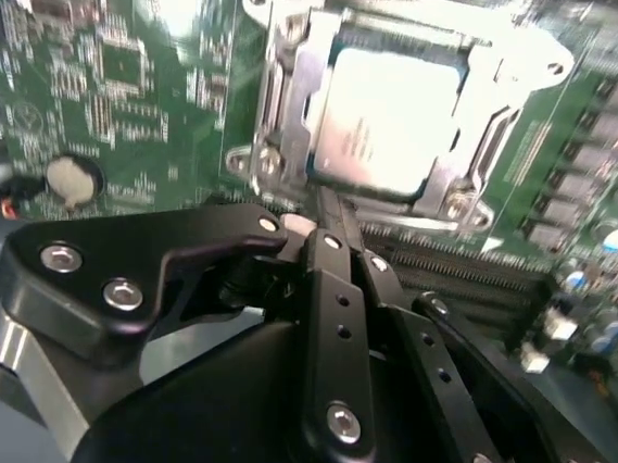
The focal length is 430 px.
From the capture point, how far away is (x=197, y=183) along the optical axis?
173 mm

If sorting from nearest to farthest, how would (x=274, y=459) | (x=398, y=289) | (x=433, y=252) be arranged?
(x=274, y=459), (x=398, y=289), (x=433, y=252)

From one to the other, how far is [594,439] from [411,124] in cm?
14.6

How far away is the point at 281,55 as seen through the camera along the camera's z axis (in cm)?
13.9

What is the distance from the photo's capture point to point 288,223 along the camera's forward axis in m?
0.128

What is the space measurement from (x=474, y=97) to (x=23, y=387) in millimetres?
139

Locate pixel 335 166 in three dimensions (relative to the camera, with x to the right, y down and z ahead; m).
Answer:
(0.009, -0.023, 0.153)

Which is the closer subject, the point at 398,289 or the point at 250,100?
the point at 398,289

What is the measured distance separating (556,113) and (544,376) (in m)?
0.120

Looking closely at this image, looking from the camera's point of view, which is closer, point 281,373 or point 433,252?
point 281,373

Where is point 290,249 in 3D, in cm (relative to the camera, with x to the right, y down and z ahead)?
(-0.5, 0.5, 11.5)

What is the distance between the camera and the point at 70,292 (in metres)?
0.064

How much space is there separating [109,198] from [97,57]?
0.058 meters

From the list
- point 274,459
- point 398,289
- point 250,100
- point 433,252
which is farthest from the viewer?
point 433,252

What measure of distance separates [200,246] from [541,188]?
128 mm

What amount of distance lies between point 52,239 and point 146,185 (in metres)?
0.109

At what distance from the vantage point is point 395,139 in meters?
0.146

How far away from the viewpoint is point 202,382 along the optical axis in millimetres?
67

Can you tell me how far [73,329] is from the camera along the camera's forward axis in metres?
0.064

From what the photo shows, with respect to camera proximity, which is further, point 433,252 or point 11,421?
point 433,252

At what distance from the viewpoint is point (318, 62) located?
0.137m

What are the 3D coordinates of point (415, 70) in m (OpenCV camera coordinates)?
(0.033, -0.050, 0.134)

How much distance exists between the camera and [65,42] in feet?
0.490
